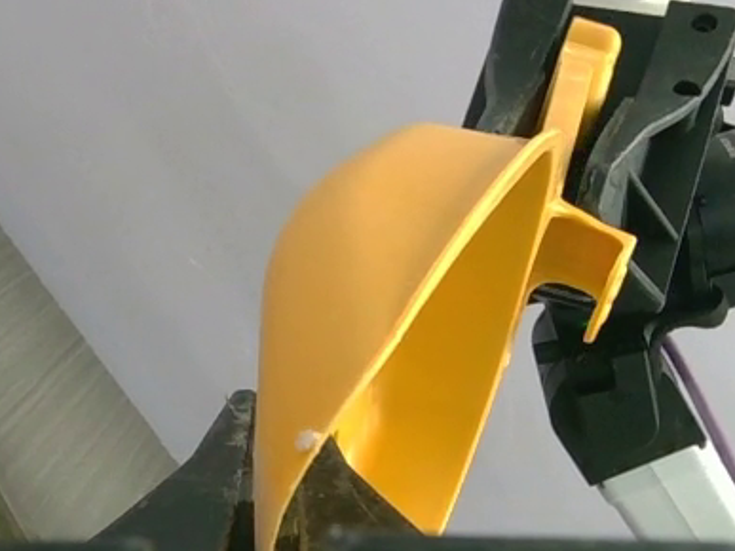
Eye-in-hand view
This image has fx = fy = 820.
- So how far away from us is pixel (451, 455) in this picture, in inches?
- Approx. 7.3 inches.
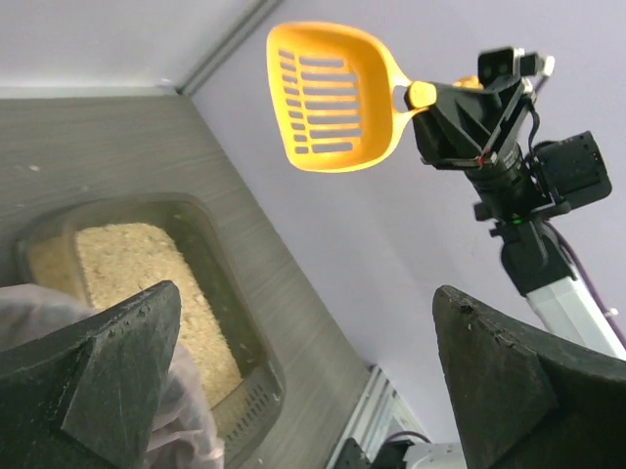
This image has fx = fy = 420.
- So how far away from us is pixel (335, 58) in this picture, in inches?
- Approx. 12.9 inches.
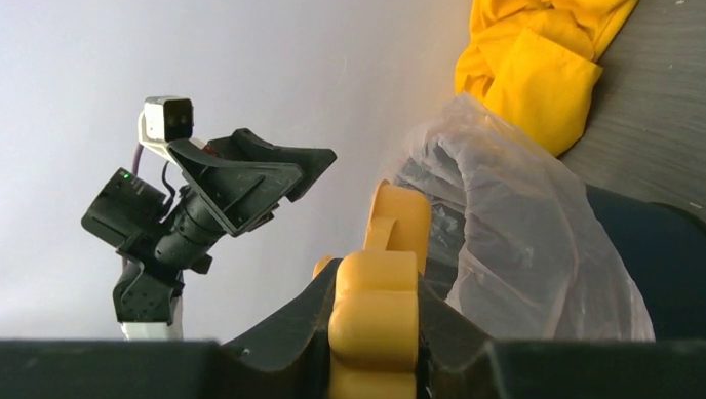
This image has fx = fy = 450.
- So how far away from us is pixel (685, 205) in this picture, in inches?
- Approx. 16.3 inches.
